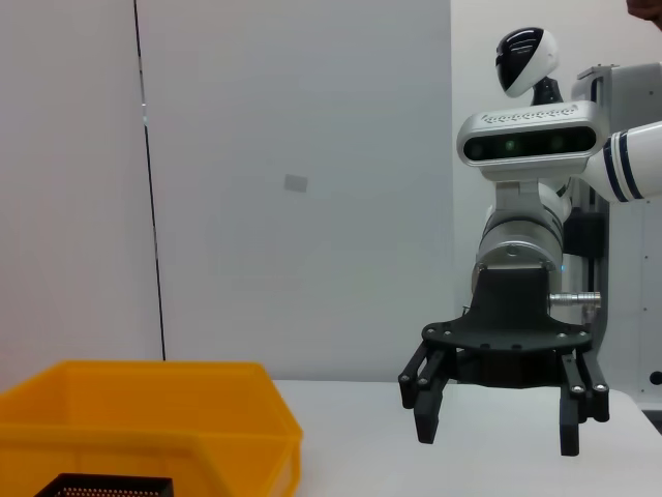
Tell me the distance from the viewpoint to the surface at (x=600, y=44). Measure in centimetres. Around 239.5 cm.
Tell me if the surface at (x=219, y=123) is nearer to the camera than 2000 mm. Yes
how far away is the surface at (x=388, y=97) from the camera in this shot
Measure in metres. I'd say 0.793 m.
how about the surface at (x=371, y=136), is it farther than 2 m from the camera No
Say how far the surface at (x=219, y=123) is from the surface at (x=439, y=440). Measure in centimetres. About 47.5 cm, straight-line.
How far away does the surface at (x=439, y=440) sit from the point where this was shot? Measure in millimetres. Roughly 652 mm.
